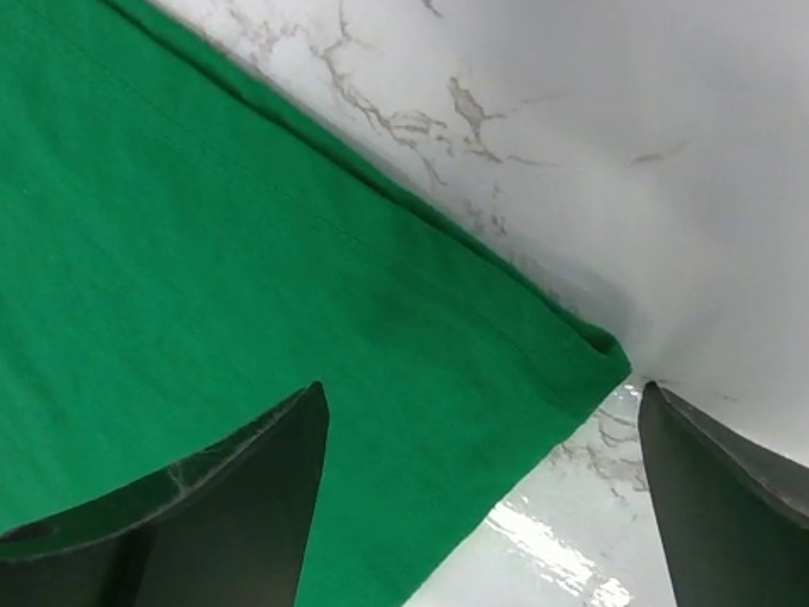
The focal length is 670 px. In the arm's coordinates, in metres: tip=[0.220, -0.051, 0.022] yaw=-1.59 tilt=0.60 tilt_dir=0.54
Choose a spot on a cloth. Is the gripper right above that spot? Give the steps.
Cloth: at (175, 255)
Where the gripper would land: (500, 378)
Gap right in the image ≈ -0.092 m
Gap up in the image ≈ 0.023 m
Image right, in the arm's axes = (cos(yaw), sin(yaw)) = (cos(-1.59), sin(-1.59)) = (-0.019, -1.000)
Image up, in the arm's axes = (-sin(yaw), cos(yaw)) = (1.000, -0.019)
Move = gap right · image right + gap up · image up = -0.092 · (-0.019, -1.000) + 0.023 · (1.000, -0.019) = (0.025, 0.092) m
Target = tip + move = (0.220, -0.051) + (0.025, 0.092) = (0.245, 0.041) m
Length of the move = √(0.025² + 0.092²) = 0.095 m
Lined up (within 0.02 m)? 0.095 ≥ 0.02, so no
